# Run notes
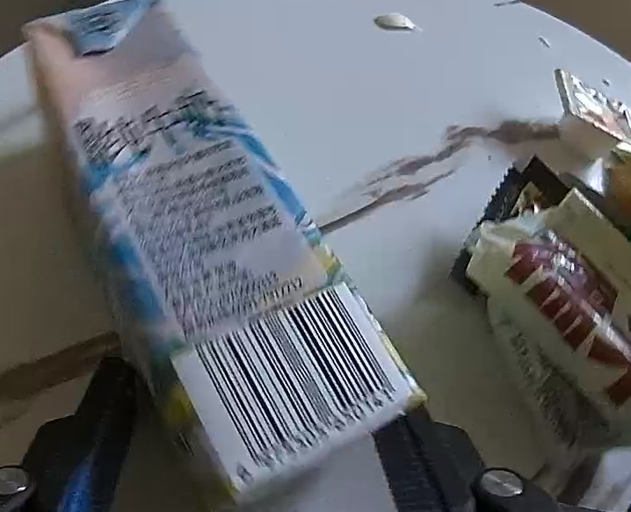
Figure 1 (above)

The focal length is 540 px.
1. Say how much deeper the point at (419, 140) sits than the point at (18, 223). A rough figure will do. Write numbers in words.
Eighty-five millimetres.
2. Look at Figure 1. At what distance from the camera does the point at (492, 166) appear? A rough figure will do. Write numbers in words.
Two hundred seventy-seven millimetres.
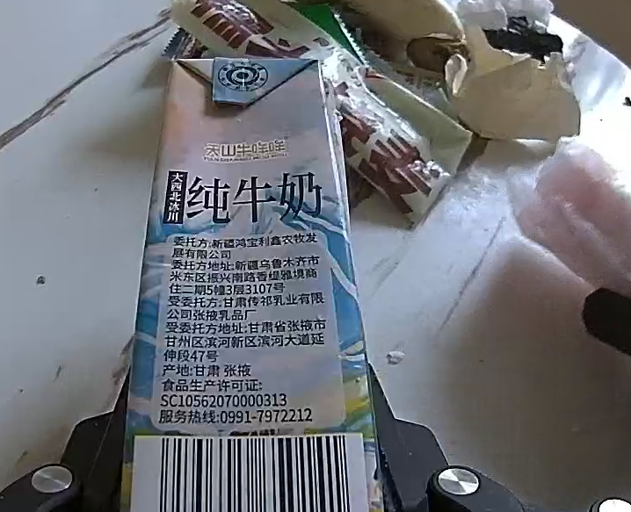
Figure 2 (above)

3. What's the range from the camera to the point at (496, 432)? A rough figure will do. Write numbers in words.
One hundred ninety-eight millimetres.
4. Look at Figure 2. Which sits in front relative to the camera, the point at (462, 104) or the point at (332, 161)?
The point at (332, 161).
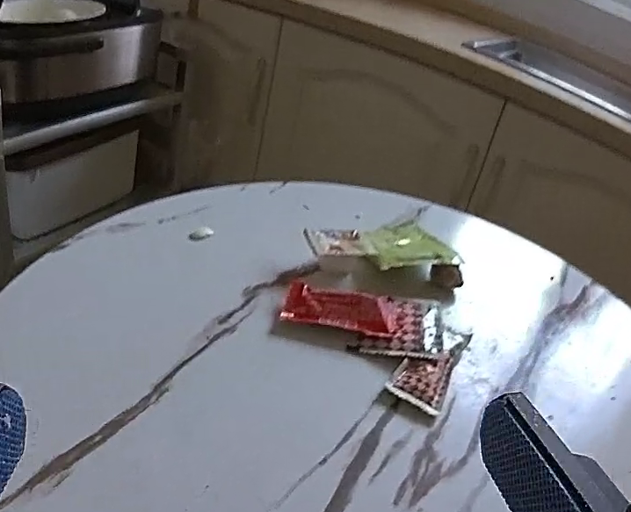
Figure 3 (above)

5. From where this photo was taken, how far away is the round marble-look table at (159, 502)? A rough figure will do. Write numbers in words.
Two hundred seventy-six millimetres.
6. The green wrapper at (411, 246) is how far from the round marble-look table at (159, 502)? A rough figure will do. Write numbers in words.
Three hundred twenty-seven millimetres.
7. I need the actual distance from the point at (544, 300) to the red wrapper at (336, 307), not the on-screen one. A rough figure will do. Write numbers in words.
Two hundred twenty millimetres.
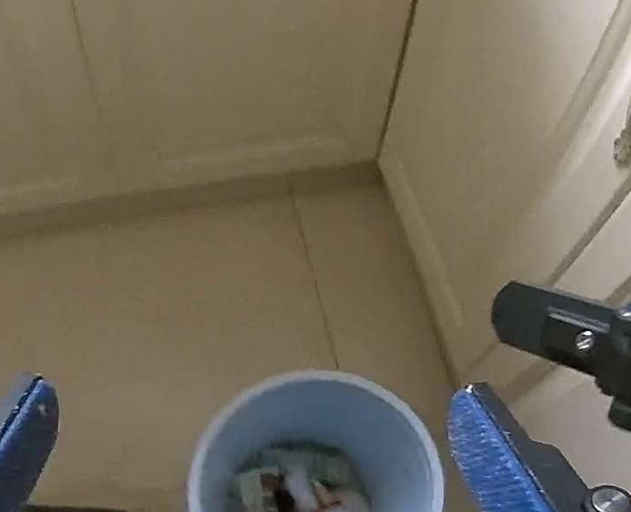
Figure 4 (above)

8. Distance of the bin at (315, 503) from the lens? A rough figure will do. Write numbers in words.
Six hundred eighty-six millimetres.
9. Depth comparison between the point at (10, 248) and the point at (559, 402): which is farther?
The point at (10, 248).
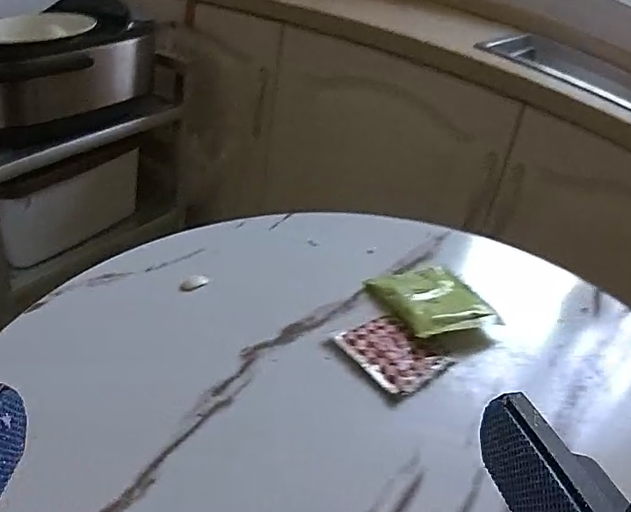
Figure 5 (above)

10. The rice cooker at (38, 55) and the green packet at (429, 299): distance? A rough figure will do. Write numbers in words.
Seven hundred fifty-eight millimetres.
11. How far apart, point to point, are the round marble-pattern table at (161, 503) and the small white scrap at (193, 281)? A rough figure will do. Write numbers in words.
Two hundred millimetres.
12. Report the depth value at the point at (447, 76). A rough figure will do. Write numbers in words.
Nine hundred twenty-two millimetres.
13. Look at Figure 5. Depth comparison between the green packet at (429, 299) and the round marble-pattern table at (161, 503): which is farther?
The green packet.
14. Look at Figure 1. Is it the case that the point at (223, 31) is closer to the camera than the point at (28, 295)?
No.
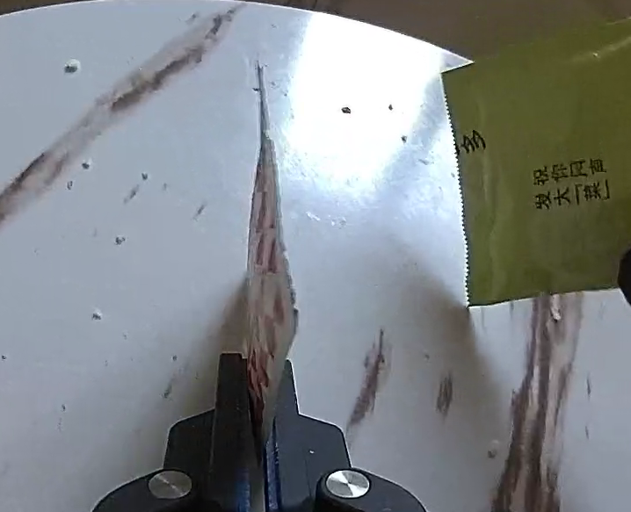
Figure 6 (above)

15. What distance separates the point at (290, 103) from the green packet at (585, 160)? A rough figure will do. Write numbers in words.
Ninety-three millimetres.
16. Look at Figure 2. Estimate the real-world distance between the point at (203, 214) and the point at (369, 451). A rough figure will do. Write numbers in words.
Fifty-three millimetres.
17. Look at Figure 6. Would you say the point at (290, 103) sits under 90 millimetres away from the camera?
No.
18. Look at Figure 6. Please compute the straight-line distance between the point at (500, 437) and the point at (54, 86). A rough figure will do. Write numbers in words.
One hundred fifty-seven millimetres.
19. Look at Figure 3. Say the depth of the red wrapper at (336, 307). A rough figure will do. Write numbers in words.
Four hundred thirty-seven millimetres.
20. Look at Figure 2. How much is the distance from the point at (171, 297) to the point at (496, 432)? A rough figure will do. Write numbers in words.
One hundred forty-nine millimetres.
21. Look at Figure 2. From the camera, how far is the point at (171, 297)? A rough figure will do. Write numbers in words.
Ninety-seven millimetres.
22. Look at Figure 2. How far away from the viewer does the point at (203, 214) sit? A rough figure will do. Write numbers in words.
One hundred seven millimetres.
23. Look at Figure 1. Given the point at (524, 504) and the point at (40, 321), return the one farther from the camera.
The point at (40, 321).
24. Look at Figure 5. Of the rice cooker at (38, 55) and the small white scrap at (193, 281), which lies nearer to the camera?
The small white scrap.
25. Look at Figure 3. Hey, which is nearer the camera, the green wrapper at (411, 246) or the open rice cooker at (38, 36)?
The green wrapper.
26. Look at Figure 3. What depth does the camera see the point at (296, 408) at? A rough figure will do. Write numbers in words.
Three hundred fifty-three millimetres.
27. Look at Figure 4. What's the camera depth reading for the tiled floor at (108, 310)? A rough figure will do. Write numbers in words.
Eight hundred ninety-two millimetres.
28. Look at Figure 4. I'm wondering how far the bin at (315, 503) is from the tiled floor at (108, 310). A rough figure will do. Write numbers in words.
Four hundred fifty-five millimetres.
